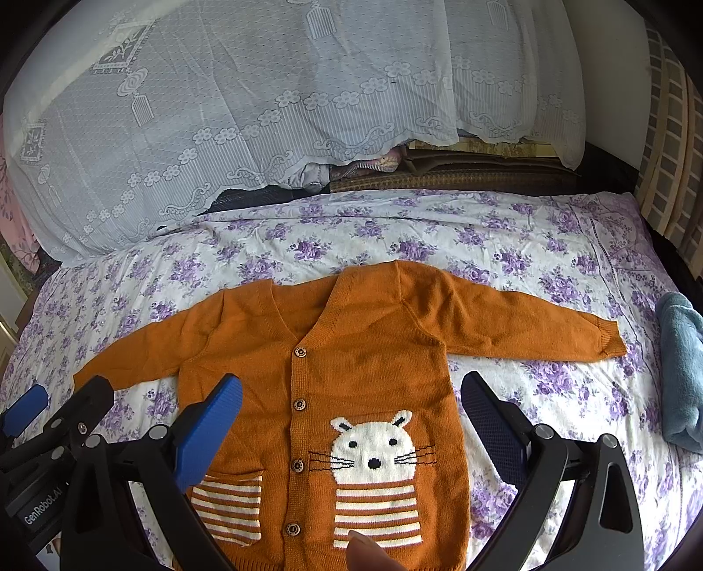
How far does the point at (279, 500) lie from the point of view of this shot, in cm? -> 18.0
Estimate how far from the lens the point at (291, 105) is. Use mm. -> 443
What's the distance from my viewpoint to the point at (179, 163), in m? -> 0.489
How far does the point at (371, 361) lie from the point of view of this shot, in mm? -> 274
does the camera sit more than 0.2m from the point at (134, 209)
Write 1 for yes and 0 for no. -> 1
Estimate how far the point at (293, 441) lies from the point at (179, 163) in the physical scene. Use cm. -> 64.1
